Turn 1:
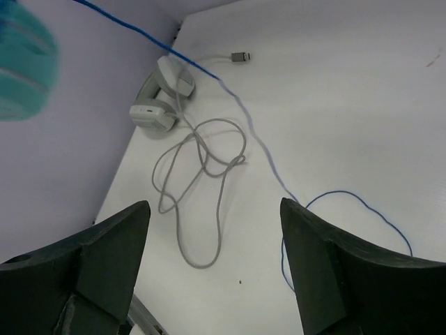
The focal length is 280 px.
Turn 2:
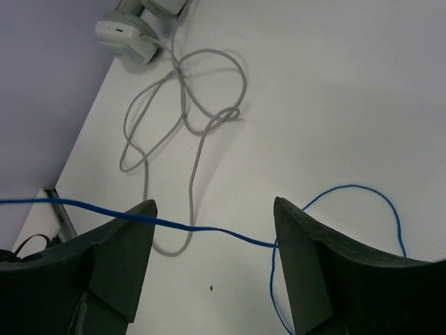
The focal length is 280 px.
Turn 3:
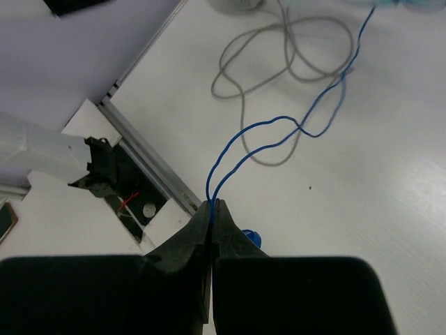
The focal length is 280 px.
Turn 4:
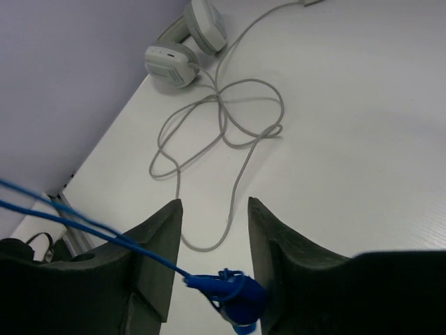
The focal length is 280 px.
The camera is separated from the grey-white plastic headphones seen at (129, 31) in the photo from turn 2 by 16.3 in.
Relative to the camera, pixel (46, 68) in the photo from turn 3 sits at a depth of 23.8 in.
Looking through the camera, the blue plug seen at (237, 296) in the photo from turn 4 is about 3.9 in away.
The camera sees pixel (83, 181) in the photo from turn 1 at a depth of 30.6 in.
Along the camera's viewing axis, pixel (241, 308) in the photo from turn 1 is 15.6 in out.
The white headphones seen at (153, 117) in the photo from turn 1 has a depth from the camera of 23.2 in.
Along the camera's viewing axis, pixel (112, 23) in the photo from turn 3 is 24.9 in out.
